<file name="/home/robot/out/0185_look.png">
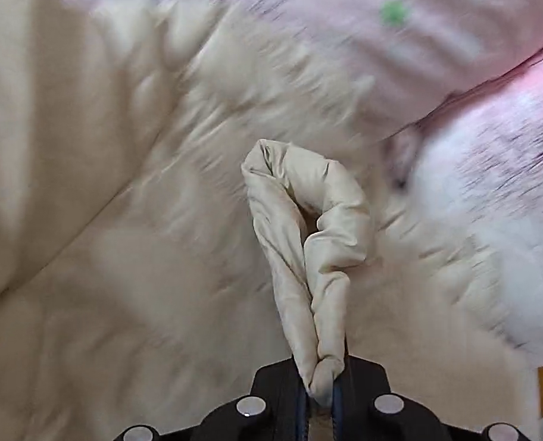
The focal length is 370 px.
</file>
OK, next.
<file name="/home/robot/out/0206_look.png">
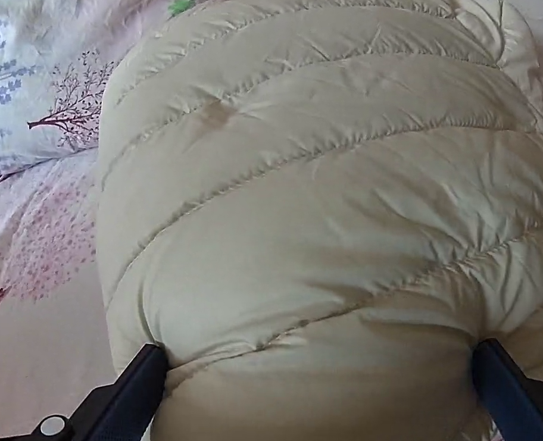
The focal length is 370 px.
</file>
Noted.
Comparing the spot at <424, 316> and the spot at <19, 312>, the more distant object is the spot at <19, 312>.
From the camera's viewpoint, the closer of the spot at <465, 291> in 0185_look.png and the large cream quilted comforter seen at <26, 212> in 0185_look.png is the large cream quilted comforter seen at <26, 212> in 0185_look.png.
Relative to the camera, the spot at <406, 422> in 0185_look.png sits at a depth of seven centimetres.
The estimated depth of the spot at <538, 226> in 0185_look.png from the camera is thirty-two centimetres.
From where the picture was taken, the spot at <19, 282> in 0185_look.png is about nine centimetres away.
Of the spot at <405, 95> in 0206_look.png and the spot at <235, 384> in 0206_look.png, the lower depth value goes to the spot at <235, 384> in 0206_look.png.
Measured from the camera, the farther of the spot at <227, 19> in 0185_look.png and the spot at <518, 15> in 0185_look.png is the spot at <518, 15> in 0185_look.png.
